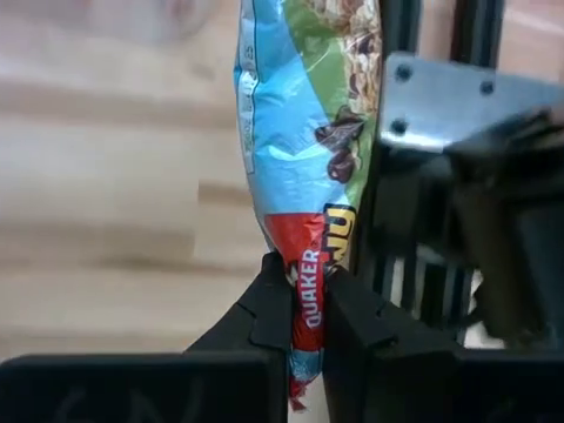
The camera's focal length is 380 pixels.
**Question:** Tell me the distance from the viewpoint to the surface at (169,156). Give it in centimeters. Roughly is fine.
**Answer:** about 21 centimeters

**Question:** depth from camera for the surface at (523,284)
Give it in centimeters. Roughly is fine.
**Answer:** about 11 centimeters

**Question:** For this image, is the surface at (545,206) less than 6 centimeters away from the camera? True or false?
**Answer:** false

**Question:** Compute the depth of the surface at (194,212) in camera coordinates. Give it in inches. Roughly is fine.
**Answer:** about 9 inches

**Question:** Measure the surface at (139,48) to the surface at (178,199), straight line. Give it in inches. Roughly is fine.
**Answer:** about 3 inches

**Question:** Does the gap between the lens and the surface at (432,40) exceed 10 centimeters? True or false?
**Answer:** true

